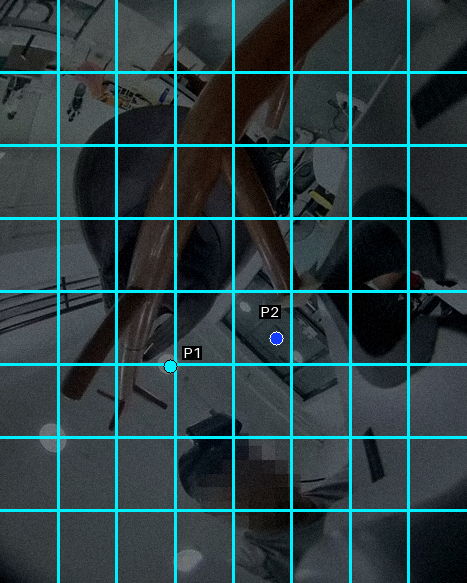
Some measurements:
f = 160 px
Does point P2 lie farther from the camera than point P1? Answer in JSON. {"result": true}
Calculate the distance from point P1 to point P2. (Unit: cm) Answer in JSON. {"result_cm": 279}
